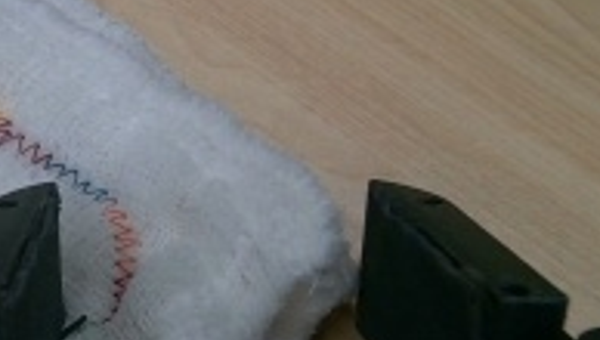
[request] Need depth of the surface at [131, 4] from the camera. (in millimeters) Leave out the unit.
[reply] 134
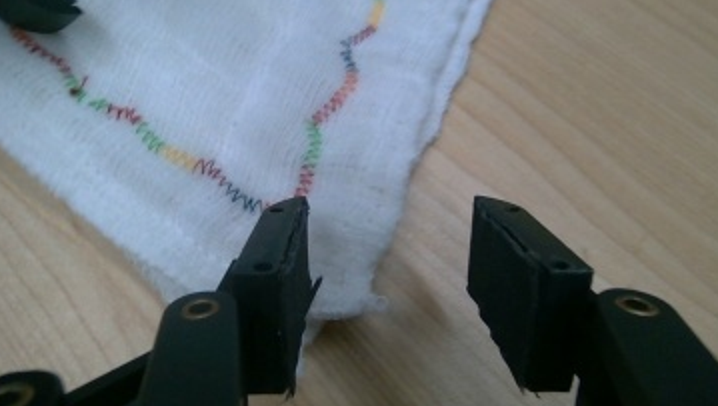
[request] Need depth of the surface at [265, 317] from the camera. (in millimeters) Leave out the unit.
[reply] 66
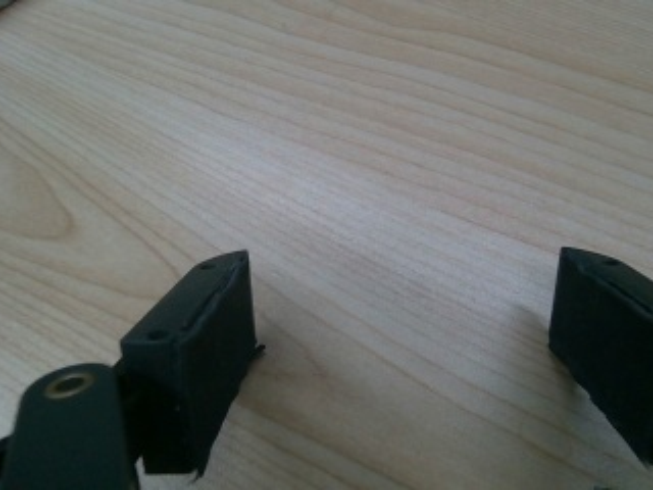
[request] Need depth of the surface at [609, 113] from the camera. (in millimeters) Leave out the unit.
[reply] 137
